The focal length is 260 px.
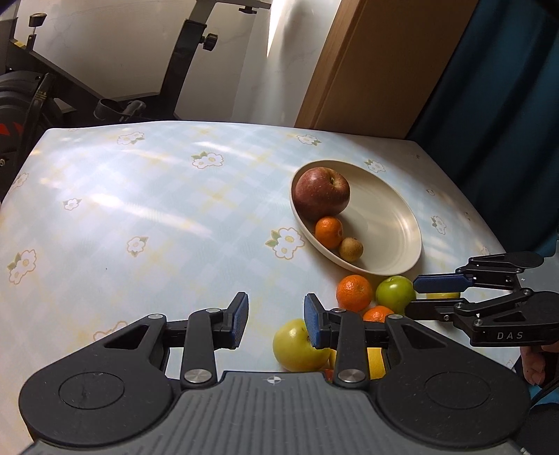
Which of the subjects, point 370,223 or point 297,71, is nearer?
point 370,223

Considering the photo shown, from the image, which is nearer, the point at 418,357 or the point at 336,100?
the point at 418,357

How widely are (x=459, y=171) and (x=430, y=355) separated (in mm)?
726

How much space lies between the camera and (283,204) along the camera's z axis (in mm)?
328

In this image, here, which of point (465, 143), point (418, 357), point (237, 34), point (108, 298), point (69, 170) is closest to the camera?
point (418, 357)

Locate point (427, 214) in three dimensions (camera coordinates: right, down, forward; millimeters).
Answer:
(277, -41, 414)

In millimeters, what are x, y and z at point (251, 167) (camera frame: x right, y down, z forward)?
(-34, -98, 359)

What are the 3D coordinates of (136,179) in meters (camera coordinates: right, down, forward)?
(-0.174, -0.072, 0.291)

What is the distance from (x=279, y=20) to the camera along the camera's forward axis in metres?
0.57

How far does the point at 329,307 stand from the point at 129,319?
0.630 ft

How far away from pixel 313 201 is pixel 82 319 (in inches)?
10.25

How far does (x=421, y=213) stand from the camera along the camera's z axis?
407mm

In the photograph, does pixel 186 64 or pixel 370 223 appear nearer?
pixel 370 223

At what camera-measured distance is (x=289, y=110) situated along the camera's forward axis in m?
0.61

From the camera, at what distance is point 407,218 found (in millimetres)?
351

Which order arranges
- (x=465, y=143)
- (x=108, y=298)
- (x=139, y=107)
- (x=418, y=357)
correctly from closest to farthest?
(x=418, y=357), (x=108, y=298), (x=139, y=107), (x=465, y=143)

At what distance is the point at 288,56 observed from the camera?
0.57 metres

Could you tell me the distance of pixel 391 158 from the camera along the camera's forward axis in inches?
19.96

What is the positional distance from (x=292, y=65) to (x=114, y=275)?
61.3cm

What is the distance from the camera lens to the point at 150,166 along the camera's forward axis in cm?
31.0

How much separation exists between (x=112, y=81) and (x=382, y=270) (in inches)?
41.48

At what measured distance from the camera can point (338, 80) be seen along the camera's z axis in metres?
0.44

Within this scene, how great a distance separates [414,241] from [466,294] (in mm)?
136
